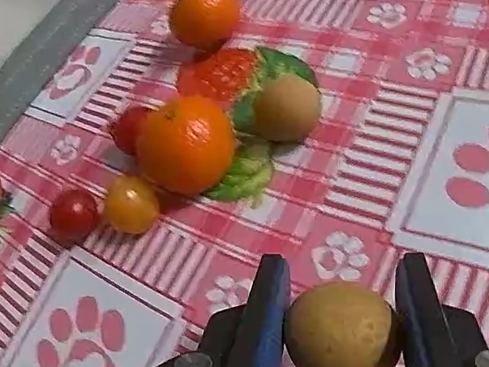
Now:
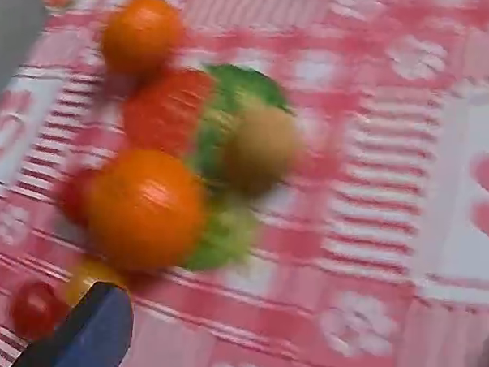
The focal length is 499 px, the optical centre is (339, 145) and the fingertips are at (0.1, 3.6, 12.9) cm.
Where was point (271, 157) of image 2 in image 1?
[295, 122]
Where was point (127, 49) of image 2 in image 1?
[192, 21]
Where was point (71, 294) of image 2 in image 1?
[107, 208]
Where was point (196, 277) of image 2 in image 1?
[216, 205]
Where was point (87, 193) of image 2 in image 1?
[141, 128]
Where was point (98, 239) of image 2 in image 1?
[143, 164]
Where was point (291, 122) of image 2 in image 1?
[316, 98]
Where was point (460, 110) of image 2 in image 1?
[453, 107]
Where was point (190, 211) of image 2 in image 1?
[225, 151]
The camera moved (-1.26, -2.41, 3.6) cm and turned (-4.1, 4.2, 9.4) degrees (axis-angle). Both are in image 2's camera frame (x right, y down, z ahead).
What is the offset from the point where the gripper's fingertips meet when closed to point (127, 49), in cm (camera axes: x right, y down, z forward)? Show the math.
In image 1: (192, 21)
Lens distortion: large, but it has little effect on this depth
With the camera's turn undone = (192, 21) rotated by (4.1, -4.2, -9.4) degrees = (126, 9)
Parallax in y = 9 - 49 = -40 px
Pixels from centre = 9 - 145 = -136 px
Depth = (focal length * move down - pixels from centre * move ahead) / parallax = (499 * (-2.41) - (-136) * 3.6) / (-40) = (-1202.59 - (-489.6)) / (-40) = -712.99 / (-40) = 17.8 cm
Right of the camera ~ -8.2 cm
Down from the camera ~ -3.7 cm
Offset = (right, down, depth) - fingertips = (-8.2, -3.7, 17.8) - (0.1, 3.6, 12.9) = (-8.3, -7.3, 4.9) cm
Between the fingers? no
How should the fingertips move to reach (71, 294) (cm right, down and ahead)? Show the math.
In image 1: (107, 208)
Lens distortion: too large to triangulate
Depth by eye ~ 14.0 cm
Right of the camera ~ -8.7 cm
Down from the camera ~ 4.8 cm
Offset = (right, down, depth) - fingertips = (-8.7, 4.8, 14.0) - (0.1, 3.6, 12.9) = (-8.8, 1.2, 1.1) cm
Between the fingers? no
